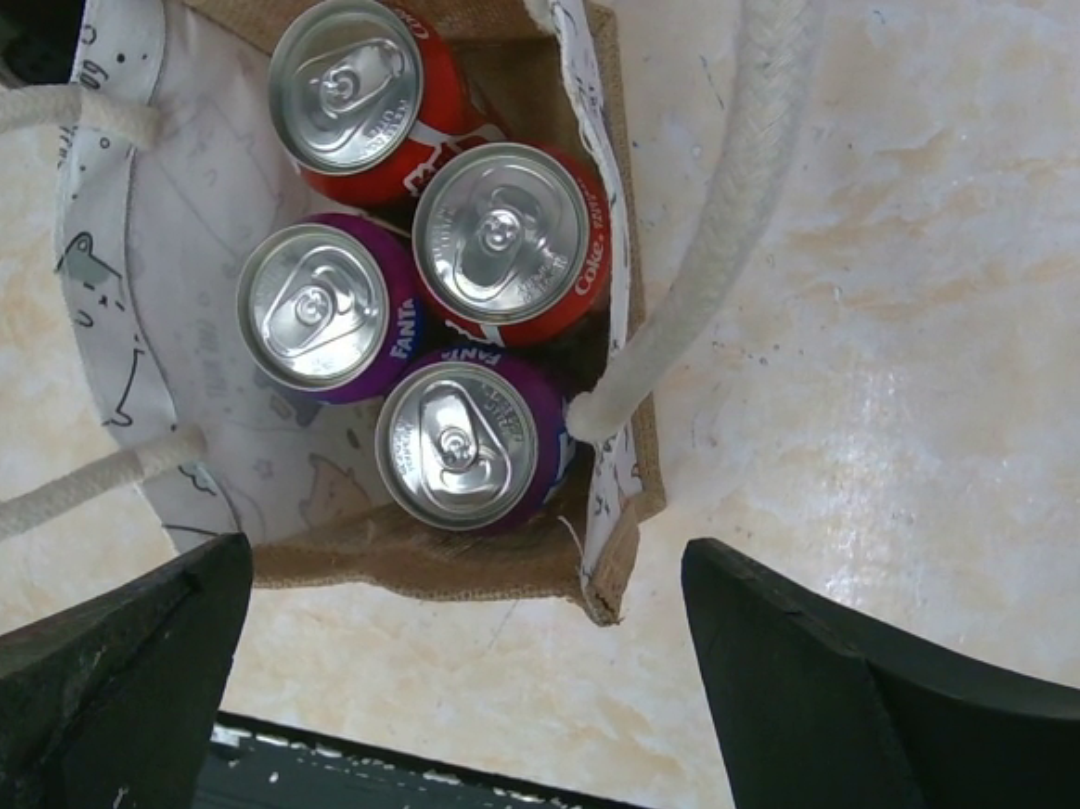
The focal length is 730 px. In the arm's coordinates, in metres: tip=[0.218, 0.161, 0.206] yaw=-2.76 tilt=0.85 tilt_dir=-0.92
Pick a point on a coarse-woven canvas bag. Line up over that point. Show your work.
Coarse-woven canvas bag: at (162, 221)
Spot straight below the gripper: (550, 498)
Error right in the picture ≈ -0.140 m
Error up in the picture ≈ 0.095 m
Picture right, in the arm's axes = (cos(yaw), sin(yaw)) = (cos(-2.76), sin(-2.76)) = (-0.928, -0.372)
Picture up, in the arm's axes = (-sin(yaw), cos(yaw)) = (0.372, -0.928)
Move = error right × picture right + error up × picture up = -0.140 × (-0.928, -0.372) + 0.095 × (0.372, -0.928) = (0.165, -0.036) m
Goal = tip + move = (0.218, 0.161) + (0.165, -0.036) = (0.383, 0.125) m
Length of the move = √(0.165² + (-0.036)²) = 0.169 m
Lined up already (within 0.02 m)? 0.169 ≥ 0.02, so no
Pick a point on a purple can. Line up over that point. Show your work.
Purple can: at (331, 323)
Spot straight below the gripper: (550, 498)
Error right in the picture ≈ -0.071 m
Error up in the picture ≈ 0.057 m
Picture right, in the arm's axes = (cos(yaw), sin(yaw)) = (cos(-2.76), sin(-2.76)) = (-0.928, -0.372)
Picture up, in the arm's axes = (-sin(yaw), cos(yaw)) = (0.372, -0.928)
Move = error right × picture right + error up × picture up = -0.071 × (-0.928, -0.372) + 0.057 × (0.372, -0.928) = (0.087, -0.026) m
Goal = tip + move = (0.218, 0.161) + (0.087, -0.026) = (0.305, 0.135) m
Length of the move = √(0.087² + (-0.026)²) = 0.091 m
Lined up already (within 0.02 m)? 0.091 ≥ 0.02, so no
